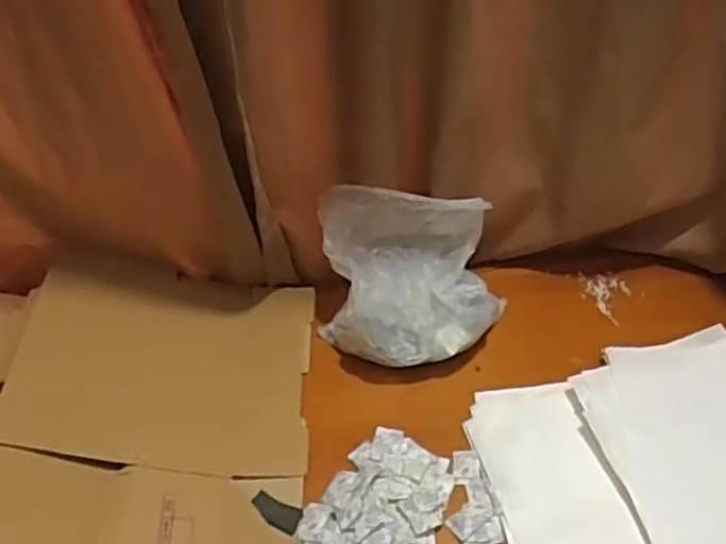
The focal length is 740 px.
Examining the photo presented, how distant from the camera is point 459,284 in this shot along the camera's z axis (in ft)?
2.853

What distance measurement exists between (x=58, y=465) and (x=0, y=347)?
14.8cm

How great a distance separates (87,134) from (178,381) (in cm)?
28.3

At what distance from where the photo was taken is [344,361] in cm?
89.9

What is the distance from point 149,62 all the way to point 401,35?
23.6 cm

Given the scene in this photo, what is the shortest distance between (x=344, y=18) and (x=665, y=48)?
0.317 metres

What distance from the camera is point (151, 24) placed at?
0.681 m

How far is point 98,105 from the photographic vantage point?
718 mm

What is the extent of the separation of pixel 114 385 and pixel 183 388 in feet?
0.236

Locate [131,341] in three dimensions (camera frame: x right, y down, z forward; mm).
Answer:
(-262, 79, 861)

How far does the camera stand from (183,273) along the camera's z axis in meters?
0.941

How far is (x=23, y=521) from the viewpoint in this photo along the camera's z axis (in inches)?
27.76

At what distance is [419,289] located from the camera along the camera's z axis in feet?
2.818

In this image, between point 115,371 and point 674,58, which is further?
point 115,371

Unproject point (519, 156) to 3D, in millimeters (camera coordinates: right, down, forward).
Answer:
(179, -132, 841)

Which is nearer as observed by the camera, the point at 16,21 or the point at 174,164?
the point at 16,21

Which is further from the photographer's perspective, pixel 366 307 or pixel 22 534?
pixel 366 307

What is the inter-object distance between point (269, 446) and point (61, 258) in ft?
1.083

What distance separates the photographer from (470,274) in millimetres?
882

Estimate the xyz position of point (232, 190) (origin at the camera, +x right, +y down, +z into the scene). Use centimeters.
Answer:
(-13.8, -8.6, 79.6)

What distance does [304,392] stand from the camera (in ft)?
2.834

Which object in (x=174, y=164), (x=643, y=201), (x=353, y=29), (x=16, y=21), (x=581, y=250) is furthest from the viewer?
(x=581, y=250)

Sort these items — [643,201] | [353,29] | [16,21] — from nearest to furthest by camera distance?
[16,21] → [353,29] → [643,201]
